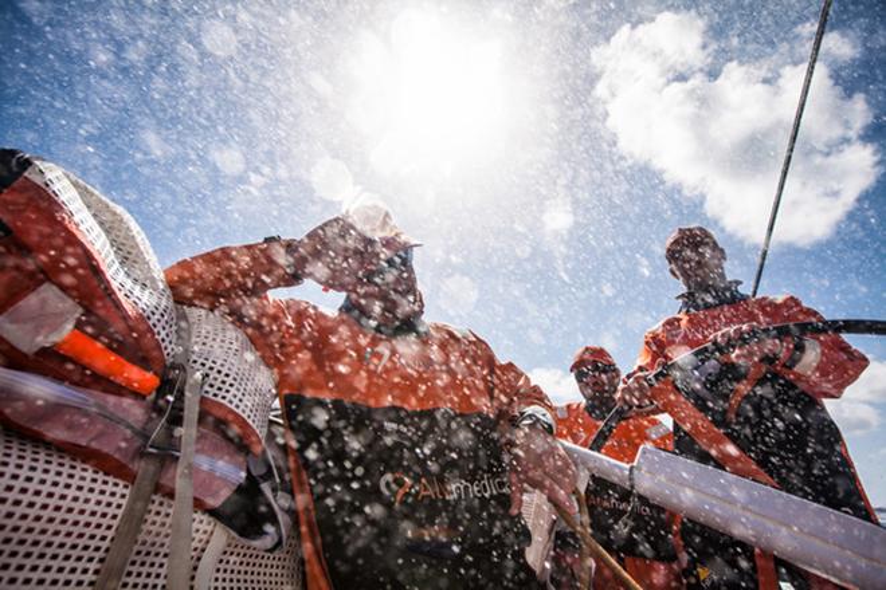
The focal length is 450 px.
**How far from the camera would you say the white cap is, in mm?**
1086 mm

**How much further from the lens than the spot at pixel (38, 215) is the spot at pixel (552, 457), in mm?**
554 mm

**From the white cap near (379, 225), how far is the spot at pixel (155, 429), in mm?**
630 mm

